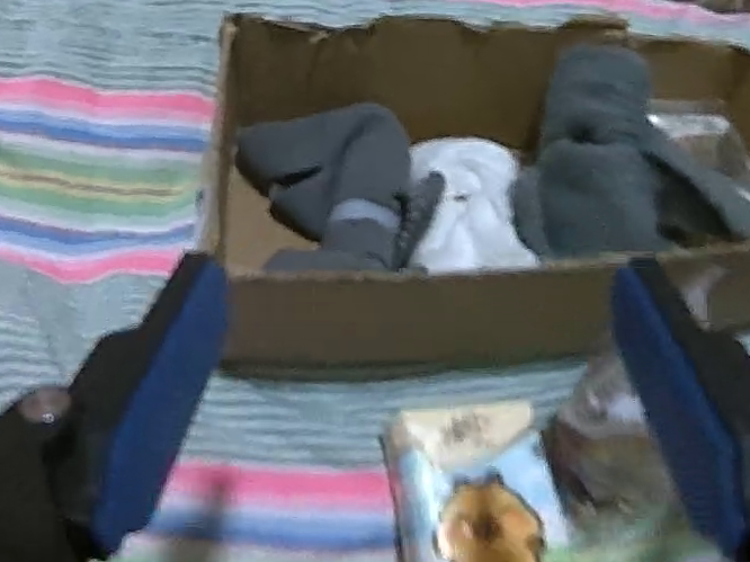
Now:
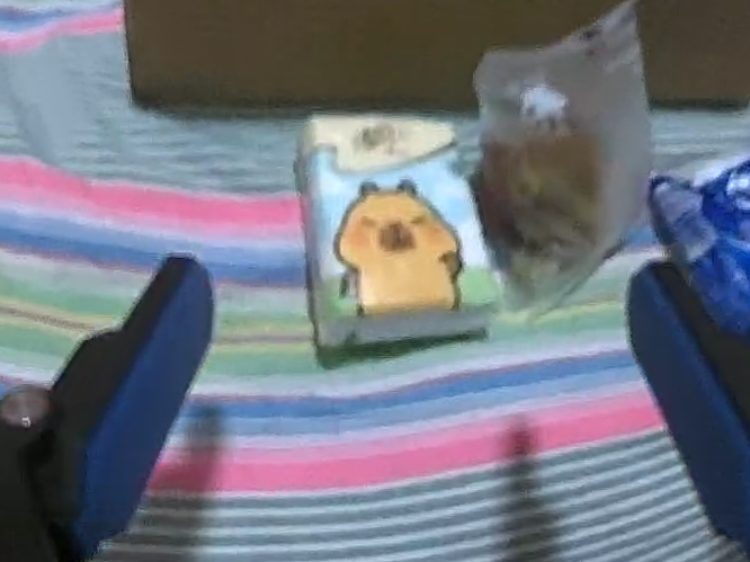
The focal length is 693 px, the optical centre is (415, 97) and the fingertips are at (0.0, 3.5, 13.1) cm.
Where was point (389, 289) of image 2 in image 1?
out of view
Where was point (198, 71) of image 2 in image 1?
[285, 350]
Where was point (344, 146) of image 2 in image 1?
[435, 442]
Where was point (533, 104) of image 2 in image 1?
[617, 414]
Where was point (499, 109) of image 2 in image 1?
[583, 411]
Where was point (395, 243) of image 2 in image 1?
[487, 533]
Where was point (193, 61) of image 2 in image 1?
[281, 344]
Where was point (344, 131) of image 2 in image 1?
[434, 426]
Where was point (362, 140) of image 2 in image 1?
[451, 433]
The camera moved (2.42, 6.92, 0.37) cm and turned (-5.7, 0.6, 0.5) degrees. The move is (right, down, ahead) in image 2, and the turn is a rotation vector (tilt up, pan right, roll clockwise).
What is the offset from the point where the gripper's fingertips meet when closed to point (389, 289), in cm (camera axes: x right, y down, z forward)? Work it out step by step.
Match in image 1: out of view, so can't triangulate
Depth by eye ≈ 16.7 cm
Right of the camera ≈ -0.6 cm
Down from the camera ≈ 4.8 cm
Offset = (right, down, depth) − fingertips = (-0.6, 4.8, 16.7) − (0.0, 3.5, 13.1) = (-0.6, 1.3, 3.6) cm
Between the fingers? no
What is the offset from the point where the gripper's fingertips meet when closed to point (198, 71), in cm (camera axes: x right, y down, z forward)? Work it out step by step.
Match in image 1: (285, 350)
Lens distortion: too large to triangulate
Depth by eye ≈ 21.4 cm
Right of the camera ≈ -6.9 cm
Down from the camera ≈ -0.8 cm
Offset = (right, down, depth) − fingertips = (-6.9, -0.8, 21.4) − (0.0, 3.5, 13.1) = (-6.9, -4.3, 8.3) cm
Between the fingers? no
